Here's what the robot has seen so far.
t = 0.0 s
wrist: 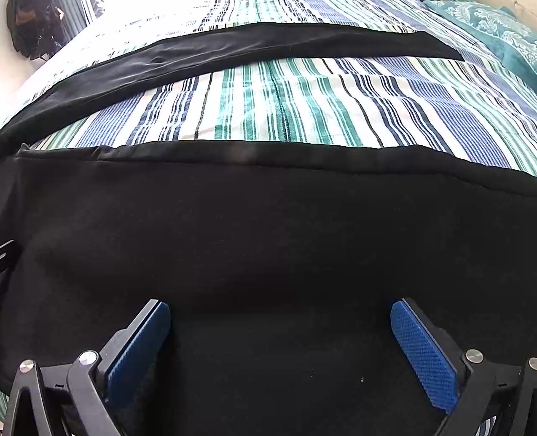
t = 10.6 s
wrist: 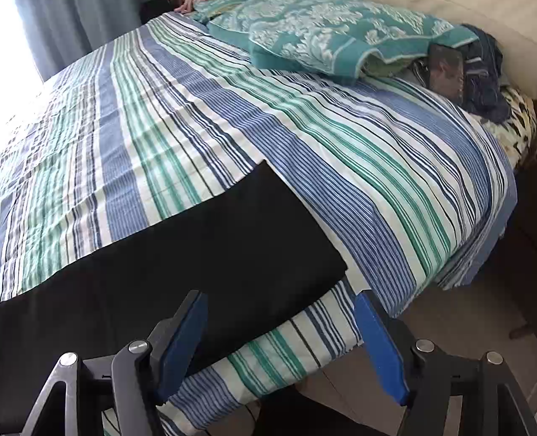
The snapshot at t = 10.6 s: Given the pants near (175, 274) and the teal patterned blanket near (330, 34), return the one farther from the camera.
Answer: teal patterned blanket
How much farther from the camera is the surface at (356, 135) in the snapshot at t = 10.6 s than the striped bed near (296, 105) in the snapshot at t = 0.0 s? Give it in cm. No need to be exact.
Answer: 12
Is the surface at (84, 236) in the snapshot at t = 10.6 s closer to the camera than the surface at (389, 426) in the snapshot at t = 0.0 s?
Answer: no
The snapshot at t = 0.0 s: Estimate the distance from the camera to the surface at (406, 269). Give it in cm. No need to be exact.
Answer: 11
